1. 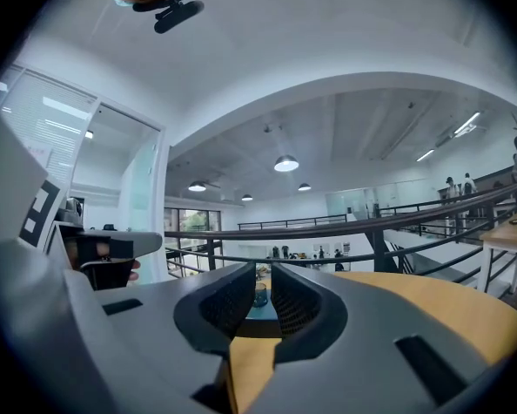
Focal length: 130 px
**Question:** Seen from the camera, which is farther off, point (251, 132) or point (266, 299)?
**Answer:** Point (251, 132)

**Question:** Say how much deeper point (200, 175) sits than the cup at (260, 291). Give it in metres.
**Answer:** 4.76 meters

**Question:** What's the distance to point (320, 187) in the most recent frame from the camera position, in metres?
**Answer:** 5.49 meters

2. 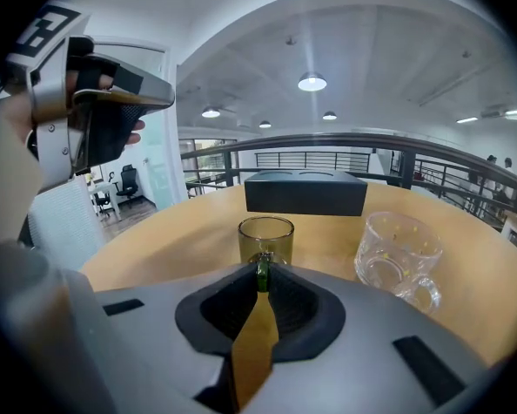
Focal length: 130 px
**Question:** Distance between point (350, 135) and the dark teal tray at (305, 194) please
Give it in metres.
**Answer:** 0.64 meters

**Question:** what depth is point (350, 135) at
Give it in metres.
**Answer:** 0.56 meters

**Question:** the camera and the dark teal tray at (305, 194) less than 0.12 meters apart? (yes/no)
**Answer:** No

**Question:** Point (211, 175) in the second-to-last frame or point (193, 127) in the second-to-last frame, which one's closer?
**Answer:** Point (193, 127) in the second-to-last frame

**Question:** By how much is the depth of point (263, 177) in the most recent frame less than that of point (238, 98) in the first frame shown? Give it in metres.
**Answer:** 0.84 meters

